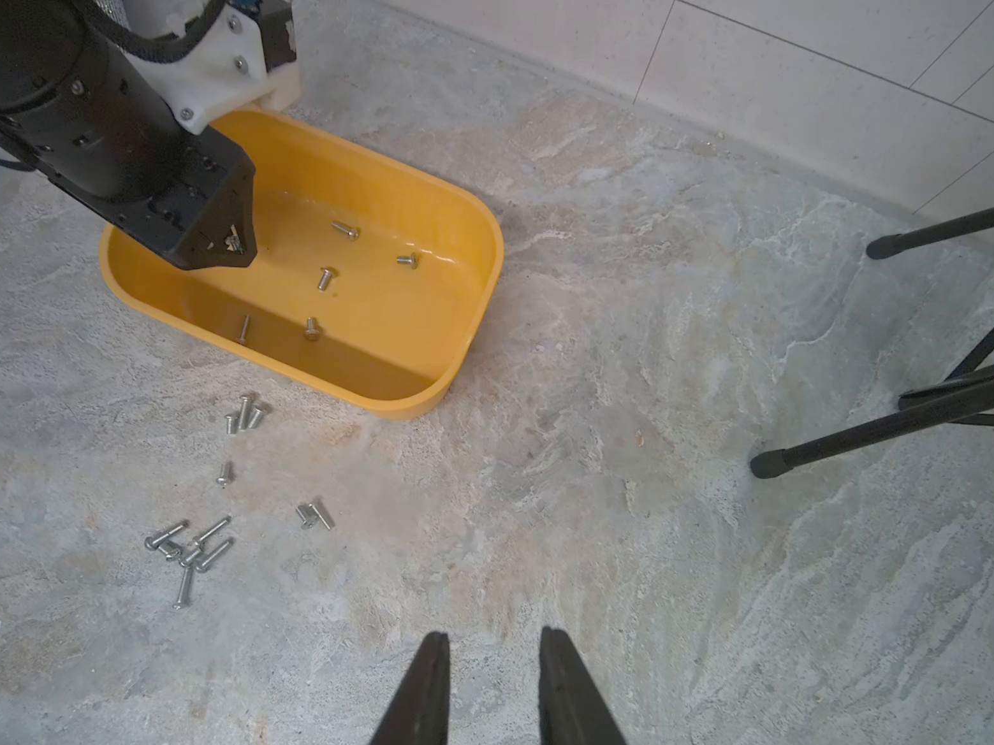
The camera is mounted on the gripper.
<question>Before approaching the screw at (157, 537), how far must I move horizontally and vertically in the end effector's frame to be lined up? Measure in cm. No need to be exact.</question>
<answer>23 centimeters left, then 11 centimeters down.</answer>
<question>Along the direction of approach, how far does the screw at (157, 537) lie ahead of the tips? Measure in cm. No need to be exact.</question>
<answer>16 centimeters.</answer>
